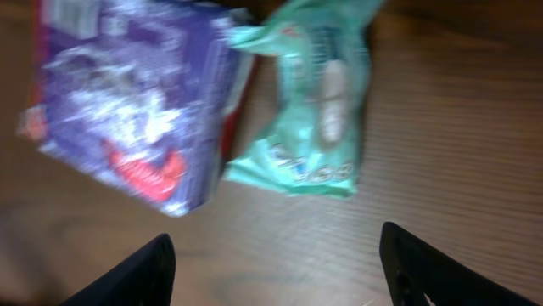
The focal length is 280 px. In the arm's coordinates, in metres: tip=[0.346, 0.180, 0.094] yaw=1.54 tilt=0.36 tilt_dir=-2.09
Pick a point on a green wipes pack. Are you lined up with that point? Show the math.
Green wipes pack: pixel (300, 160)
Going straight down, the gripper lands at: (305, 186)
Gap right in the image ≈ -0.002 m
Gap up in the image ≈ 0.016 m
Image right, in the arm's axes = (cos(yaw), sin(yaw)) = (cos(1.54), sin(1.54)) = (0.031, 1.000)
Image up, in the arm's axes = (-sin(yaw), cos(yaw)) = (-1.000, 0.031)
Move = gap right × image right + gap up × image up = -0.002 × (0.031, 1.000) + 0.016 × (-1.000, 0.031) = (-0.016, -0.002) m
Target = tip + move = (0.346, 0.180) + (-0.016, -0.002) = (0.330, 0.178) m
Length of the move = √((-0.016)² + (-0.002)²) = 0.016 m
Lined up (within 0.02 m)? 0.016 < 0.02, so yes
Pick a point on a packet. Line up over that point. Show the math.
Packet: pixel (142, 73)
Going straight down, the gripper lands at: (305, 186)
Gap right in the image ≈ -0.085 m
Gap up in the image ≈ 0.060 m
Image right, in the arm's axes = (cos(yaw), sin(yaw)) = (cos(1.54), sin(1.54)) = (0.031, 1.000)
Image up, in the arm's axes = (-sin(yaw), cos(yaw)) = (-1.000, 0.031)
Move = gap right × image right + gap up × image up = -0.085 × (0.031, 1.000) + 0.060 × (-1.000, 0.031) = (-0.063, -0.083) m
Target = tip + move = (0.346, 0.180) + (-0.063, -0.083) = (0.283, 0.097) m
Length of the move = √((-0.063)² + (-0.083)²) = 0.104 m
Already lined up (within 0.02 m)? 0.104 ≥ 0.02, so no
